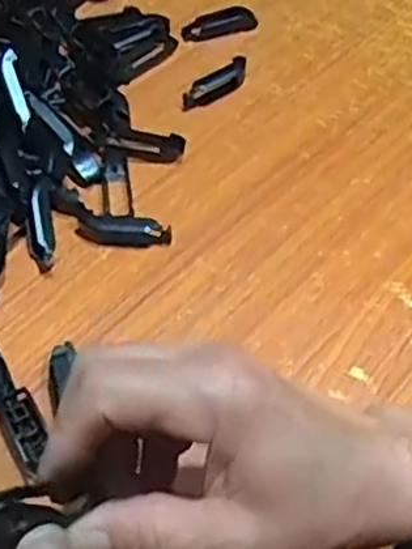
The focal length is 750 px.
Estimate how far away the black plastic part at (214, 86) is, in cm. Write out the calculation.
Opposite edges: (182, 104), (246, 66)
Actual size ≈ 5.1 cm
Apparent size = √((246 − 182)² + (104 − 66)²) = 74 px
Distance from the camera = focal length × actual size ÷ apparent size = 750 × 5.1 ÷ 74 = 51.7 cm
